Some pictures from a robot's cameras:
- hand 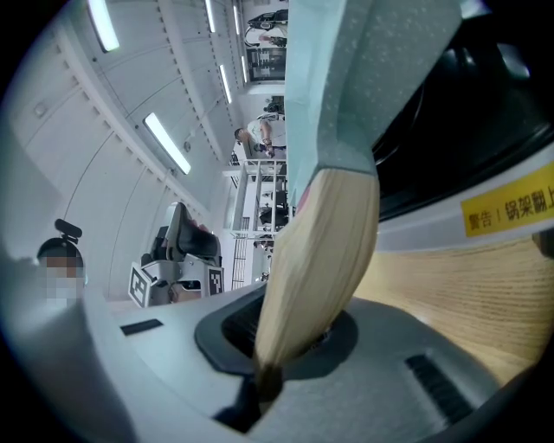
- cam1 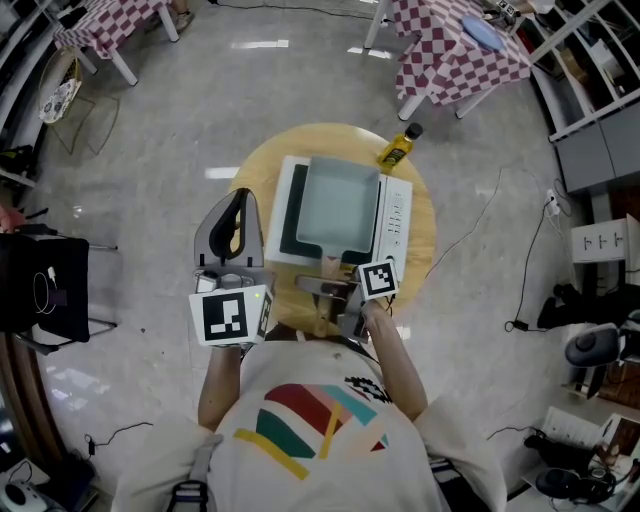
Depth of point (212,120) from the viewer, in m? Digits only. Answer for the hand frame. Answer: 3.13
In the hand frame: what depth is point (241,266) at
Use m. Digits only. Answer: 4.18
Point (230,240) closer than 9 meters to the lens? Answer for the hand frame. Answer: Yes.
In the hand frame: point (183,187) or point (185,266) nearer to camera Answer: point (185,266)
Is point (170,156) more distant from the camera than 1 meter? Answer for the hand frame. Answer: Yes.
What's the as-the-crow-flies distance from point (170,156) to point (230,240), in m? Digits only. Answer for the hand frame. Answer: 3.19
